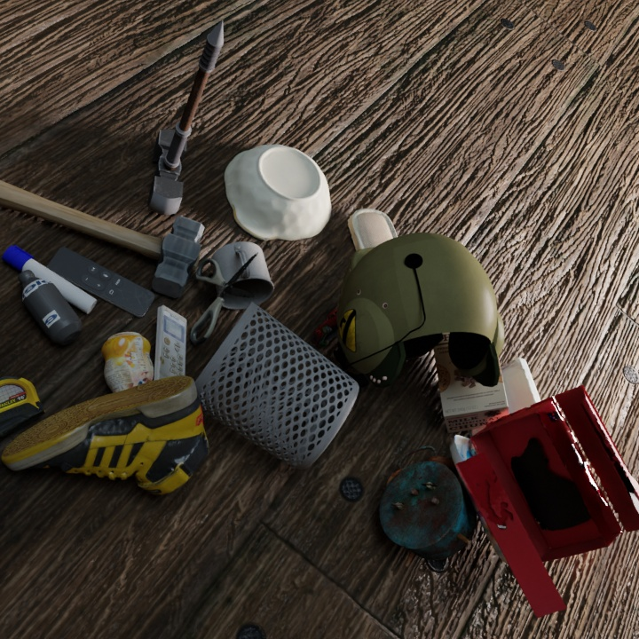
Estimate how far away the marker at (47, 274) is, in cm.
110.1
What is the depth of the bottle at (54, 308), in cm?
106.7
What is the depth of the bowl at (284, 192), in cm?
133.6
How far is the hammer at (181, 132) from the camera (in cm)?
115.0
